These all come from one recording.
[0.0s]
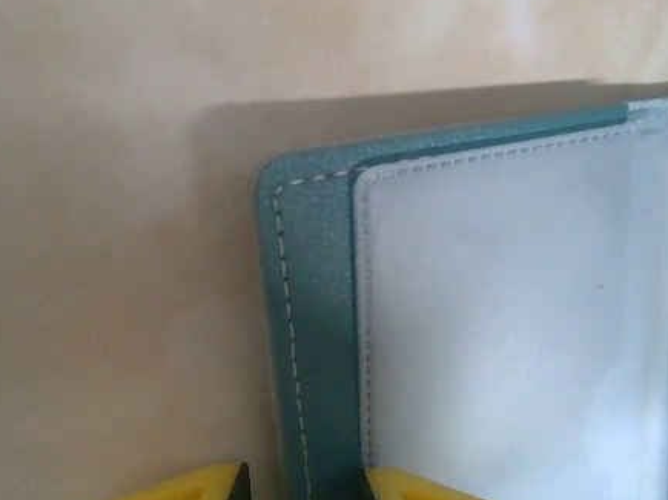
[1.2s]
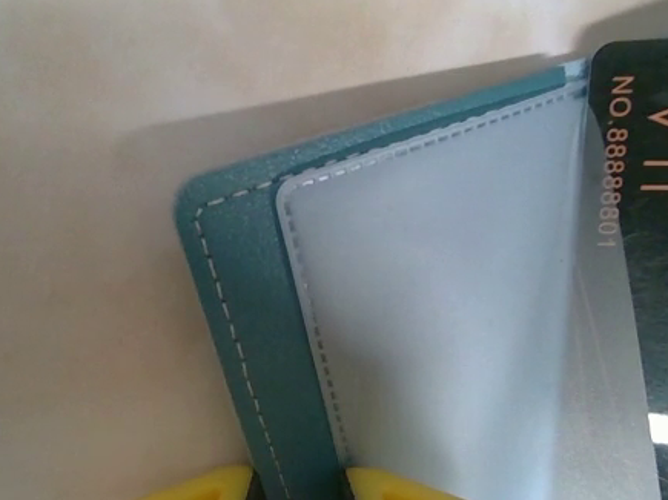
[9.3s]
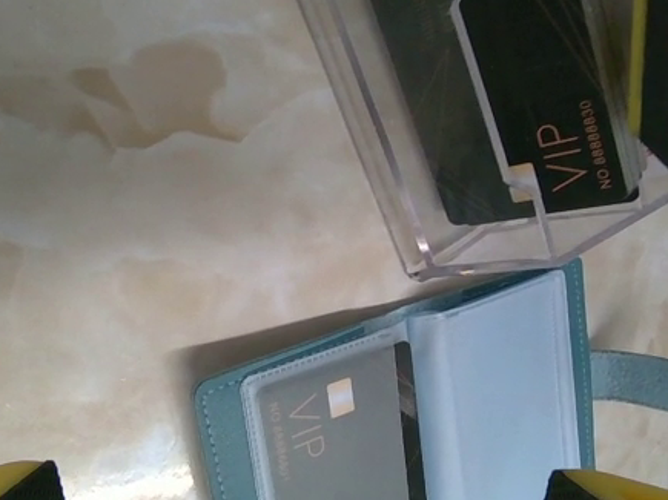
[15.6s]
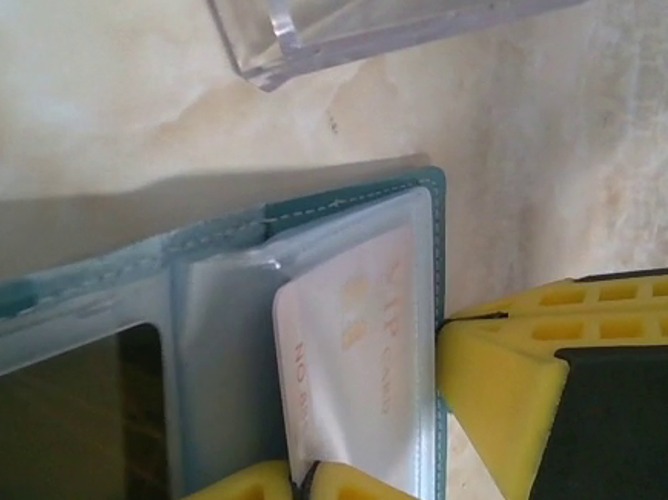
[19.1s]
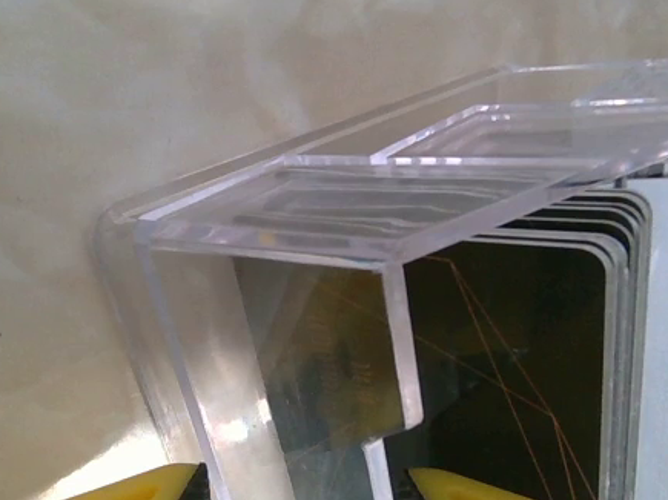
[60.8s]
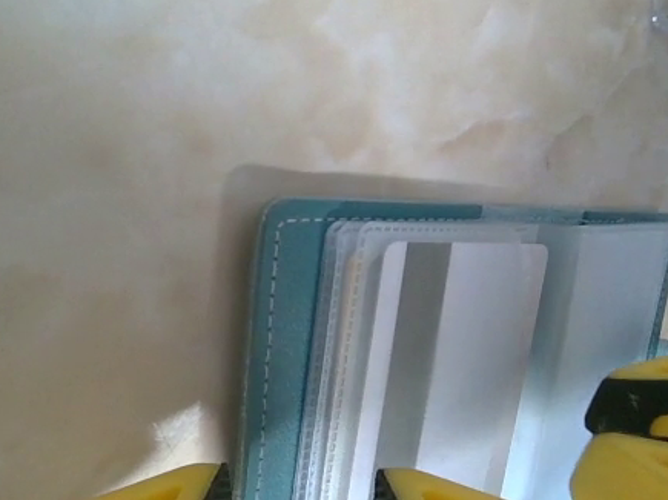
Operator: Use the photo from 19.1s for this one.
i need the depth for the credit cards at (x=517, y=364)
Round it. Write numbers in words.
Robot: Eight centimetres
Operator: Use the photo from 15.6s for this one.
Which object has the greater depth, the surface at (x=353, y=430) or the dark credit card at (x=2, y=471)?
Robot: The surface at (x=353, y=430)
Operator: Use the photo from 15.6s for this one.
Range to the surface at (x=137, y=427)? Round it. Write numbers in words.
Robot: Eight centimetres
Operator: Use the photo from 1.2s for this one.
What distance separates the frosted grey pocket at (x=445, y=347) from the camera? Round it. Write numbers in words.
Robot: Nine centimetres
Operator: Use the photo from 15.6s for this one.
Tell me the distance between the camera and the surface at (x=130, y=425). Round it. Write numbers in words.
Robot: Eight centimetres
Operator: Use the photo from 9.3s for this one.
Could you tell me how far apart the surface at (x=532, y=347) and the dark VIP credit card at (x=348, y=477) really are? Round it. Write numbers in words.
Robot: Eight centimetres
